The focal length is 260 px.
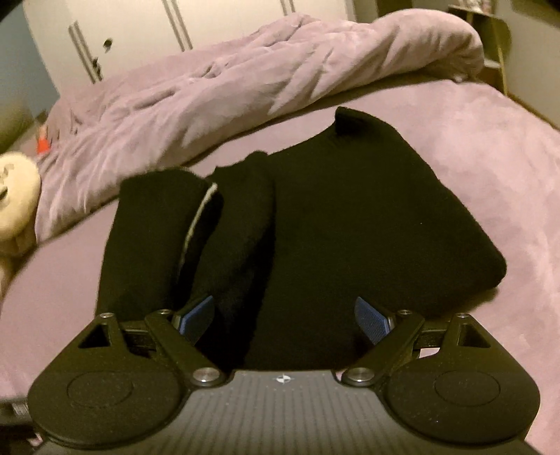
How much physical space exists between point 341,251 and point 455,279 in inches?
3.96

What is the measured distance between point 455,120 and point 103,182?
66.5cm

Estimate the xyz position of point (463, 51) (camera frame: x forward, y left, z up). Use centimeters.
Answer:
(39.7, -43.7, 44.2)

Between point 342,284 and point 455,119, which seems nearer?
point 342,284

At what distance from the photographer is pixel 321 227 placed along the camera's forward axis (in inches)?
9.14

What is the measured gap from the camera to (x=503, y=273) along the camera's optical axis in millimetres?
158

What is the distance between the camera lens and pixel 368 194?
24.3cm

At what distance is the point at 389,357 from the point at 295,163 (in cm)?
27.0

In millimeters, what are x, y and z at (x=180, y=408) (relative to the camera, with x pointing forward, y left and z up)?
(43, 22, -37)

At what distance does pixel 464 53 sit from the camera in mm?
398

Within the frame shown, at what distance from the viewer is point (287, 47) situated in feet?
1.449

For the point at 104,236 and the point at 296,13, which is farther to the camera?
the point at 296,13

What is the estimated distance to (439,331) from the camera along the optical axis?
3.04 inches

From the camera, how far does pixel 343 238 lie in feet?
0.727

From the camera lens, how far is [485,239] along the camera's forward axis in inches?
6.80

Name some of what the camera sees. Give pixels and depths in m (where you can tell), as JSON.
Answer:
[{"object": "small shelf", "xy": [490, 35]}, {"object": "cream plush toy", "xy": [14, 196]}, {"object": "crumpled lilac duvet", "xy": [245, 80], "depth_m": 0.418}, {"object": "black garment", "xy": [367, 227], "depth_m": 0.223}]

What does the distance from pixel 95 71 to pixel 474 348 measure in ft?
7.941

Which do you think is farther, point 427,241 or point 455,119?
point 455,119
